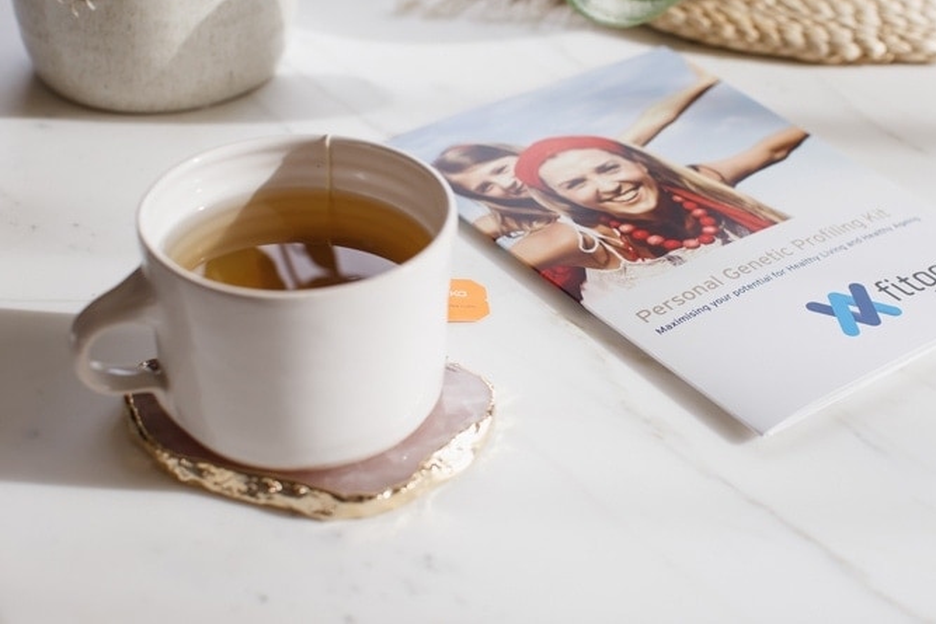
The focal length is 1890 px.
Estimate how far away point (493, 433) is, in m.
0.606
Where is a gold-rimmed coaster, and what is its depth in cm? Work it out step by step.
Position in the image: (341, 481)
Edges: (159, 464), (482, 445)
Size in the image = √((482 - 159)² + (464 - 445)²) = 324 px
Actual size ≈ 9.9 cm
Distance = focal length · actual size / size in the image = 1890 · 9.9 / 324 = 57.8 cm
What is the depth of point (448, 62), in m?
0.800
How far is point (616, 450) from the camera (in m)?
0.603
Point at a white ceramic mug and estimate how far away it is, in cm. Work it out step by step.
Position in the image: (277, 335)
Edges: (75, 361), (448, 279)
Size in the image = √((448 - 75)² + (361 - 279)²) = 382 px
Actual size ≈ 11.2 cm
Distance = focal length · actual size / size in the image = 1890 · 11.2 / 382 = 55.4 cm
